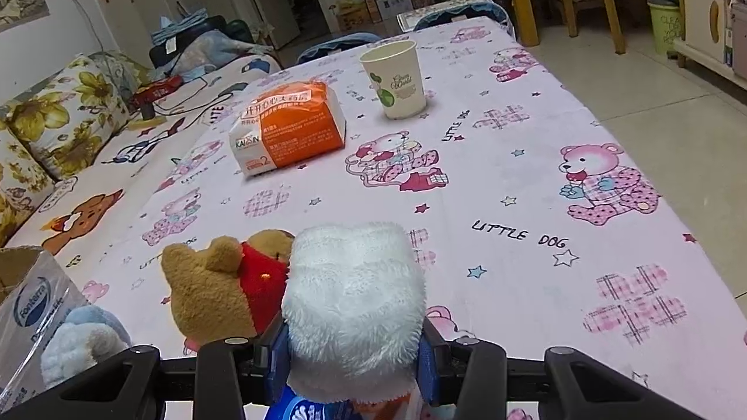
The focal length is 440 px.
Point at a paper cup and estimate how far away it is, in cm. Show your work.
Position in the image: (392, 66)
Endpoints: (374, 88), (420, 72)
Size in the image = √((420 - 374)² + (88 - 72)²) = 49 px
Physical size ≈ 5.0 cm
Depth = focal length × physical size / size in the image = 440 × 5.0 / 49 = 44.9 cm
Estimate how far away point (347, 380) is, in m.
0.111
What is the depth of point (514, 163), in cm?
30.6
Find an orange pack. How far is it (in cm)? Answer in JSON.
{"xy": [295, 122], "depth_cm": 41.0}
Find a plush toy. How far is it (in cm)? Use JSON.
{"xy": [90, 333], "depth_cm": 22.0}
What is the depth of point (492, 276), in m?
0.225
